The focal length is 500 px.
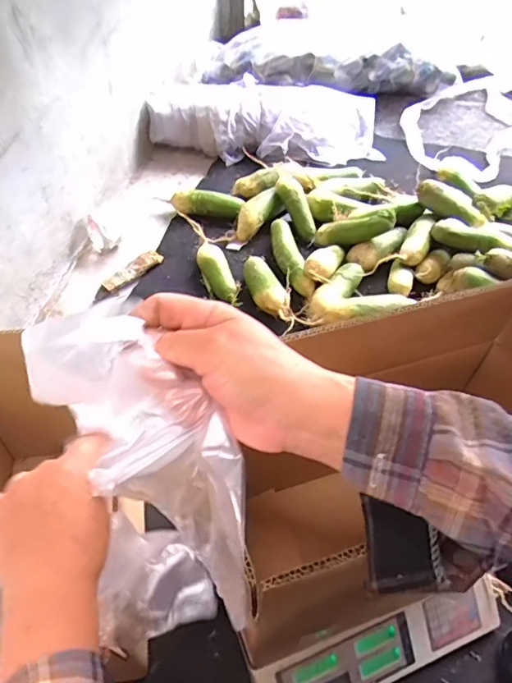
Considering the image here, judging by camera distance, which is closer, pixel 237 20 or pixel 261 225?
pixel 261 225

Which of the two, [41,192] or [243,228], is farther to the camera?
[243,228]

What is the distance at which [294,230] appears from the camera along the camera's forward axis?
45.90 inches

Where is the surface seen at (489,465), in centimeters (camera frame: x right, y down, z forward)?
(11.5, 6.1, 24.6)

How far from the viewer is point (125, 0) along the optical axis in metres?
1.198

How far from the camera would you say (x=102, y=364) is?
0.960ft

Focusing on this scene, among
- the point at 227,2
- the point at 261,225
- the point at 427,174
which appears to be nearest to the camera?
the point at 261,225

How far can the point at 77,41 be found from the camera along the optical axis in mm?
1017

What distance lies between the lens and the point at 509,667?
0.642m

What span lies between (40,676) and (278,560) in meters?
0.399

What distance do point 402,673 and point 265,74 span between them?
142.5 cm

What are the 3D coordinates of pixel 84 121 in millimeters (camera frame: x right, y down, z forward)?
(-377, -484, 1098)

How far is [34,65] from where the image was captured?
909 millimetres

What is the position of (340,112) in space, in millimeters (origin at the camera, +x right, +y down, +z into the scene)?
(229, -622, 1355)

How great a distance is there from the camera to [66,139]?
3.368 ft

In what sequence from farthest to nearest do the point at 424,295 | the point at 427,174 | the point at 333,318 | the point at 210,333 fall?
the point at 427,174
the point at 424,295
the point at 333,318
the point at 210,333

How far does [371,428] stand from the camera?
0.265 meters

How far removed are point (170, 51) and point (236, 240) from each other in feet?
2.403

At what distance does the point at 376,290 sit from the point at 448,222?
21.0cm

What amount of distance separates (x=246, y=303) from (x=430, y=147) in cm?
84.7

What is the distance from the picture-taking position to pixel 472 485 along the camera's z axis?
25.8cm

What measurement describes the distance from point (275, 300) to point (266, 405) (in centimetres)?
70.2

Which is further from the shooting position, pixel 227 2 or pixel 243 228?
pixel 227 2
